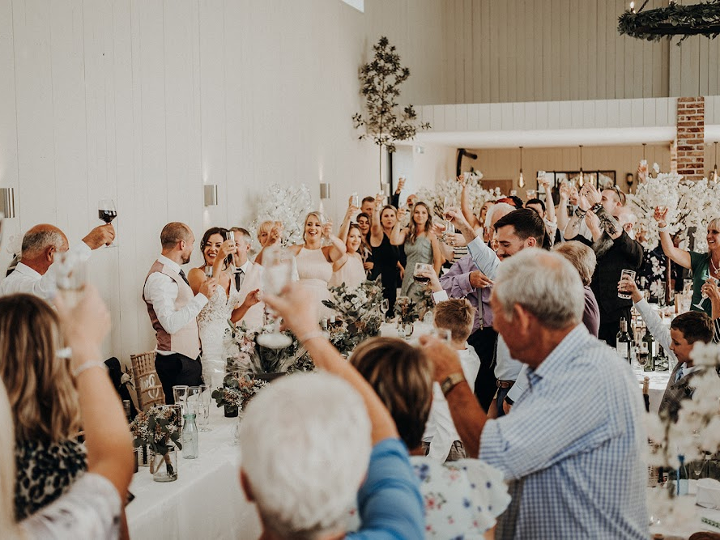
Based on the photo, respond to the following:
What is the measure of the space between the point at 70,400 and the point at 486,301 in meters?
3.46

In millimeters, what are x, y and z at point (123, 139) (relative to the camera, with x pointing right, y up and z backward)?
(-1790, 987, -6188)

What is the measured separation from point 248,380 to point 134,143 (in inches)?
131

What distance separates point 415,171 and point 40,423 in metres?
13.2

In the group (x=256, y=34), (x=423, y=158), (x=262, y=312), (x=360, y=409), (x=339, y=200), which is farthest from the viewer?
(x=423, y=158)

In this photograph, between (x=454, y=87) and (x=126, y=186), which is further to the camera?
(x=454, y=87)

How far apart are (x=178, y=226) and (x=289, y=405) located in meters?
4.01

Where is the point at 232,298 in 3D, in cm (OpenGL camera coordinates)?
(-87, -19, -560)

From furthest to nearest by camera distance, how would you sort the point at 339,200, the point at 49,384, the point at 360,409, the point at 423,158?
the point at 423,158, the point at 339,200, the point at 49,384, the point at 360,409

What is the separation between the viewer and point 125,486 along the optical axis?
4.83 feet

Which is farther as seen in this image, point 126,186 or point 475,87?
point 475,87

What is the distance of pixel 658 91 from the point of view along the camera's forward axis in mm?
16688

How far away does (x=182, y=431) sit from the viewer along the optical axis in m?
3.26

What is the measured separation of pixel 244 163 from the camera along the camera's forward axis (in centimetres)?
833

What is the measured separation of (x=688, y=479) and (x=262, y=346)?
1.79 meters

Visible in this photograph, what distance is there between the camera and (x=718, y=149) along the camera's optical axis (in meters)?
18.2

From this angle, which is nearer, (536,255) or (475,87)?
(536,255)

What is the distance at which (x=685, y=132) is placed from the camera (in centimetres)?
1205

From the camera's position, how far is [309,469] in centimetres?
115

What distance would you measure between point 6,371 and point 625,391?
4.45 ft

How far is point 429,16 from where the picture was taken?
53.0 ft

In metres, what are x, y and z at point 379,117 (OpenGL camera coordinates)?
(0.29, 2.25, -12.15)

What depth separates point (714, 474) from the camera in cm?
340
